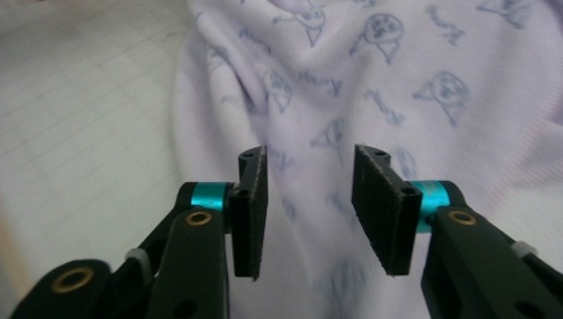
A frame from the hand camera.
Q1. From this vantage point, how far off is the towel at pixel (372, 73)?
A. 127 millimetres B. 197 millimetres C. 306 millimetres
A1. B.

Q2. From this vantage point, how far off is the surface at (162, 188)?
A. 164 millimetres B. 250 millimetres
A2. A.

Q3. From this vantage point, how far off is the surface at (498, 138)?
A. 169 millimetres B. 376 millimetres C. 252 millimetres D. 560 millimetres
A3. A.

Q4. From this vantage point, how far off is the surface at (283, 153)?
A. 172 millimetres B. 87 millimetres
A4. A.

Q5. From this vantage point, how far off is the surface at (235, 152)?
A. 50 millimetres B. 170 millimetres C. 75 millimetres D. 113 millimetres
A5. B.

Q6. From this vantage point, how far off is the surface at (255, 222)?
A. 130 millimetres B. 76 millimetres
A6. B.

